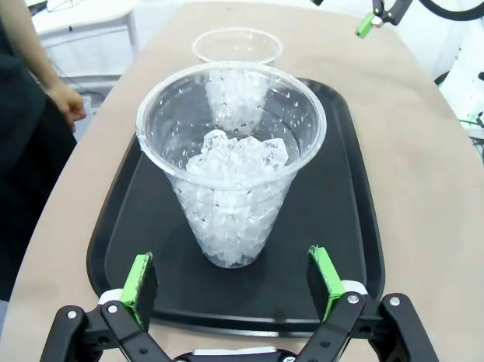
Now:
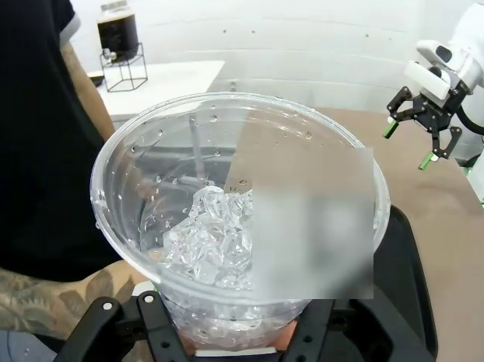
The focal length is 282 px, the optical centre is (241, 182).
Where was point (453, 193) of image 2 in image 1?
[412, 89]
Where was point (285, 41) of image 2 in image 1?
out of view
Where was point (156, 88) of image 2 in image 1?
[93, 2]
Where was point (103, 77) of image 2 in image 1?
[46, 1]
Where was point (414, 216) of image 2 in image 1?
[358, 103]
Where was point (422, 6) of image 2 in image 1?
out of view
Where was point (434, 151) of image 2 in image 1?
[375, 11]
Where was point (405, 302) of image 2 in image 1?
[332, 199]
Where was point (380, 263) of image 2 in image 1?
hidden
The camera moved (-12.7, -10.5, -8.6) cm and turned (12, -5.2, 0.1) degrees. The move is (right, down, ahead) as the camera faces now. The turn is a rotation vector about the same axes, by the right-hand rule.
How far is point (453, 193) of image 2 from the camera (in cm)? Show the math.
In image 1: (412, 89)
Lens distortion: too large to triangulate
Depth ~ 51.1 cm
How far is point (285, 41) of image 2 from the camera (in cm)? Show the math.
In image 1: out of view, so can't triangulate
Depth ~ 147.4 cm
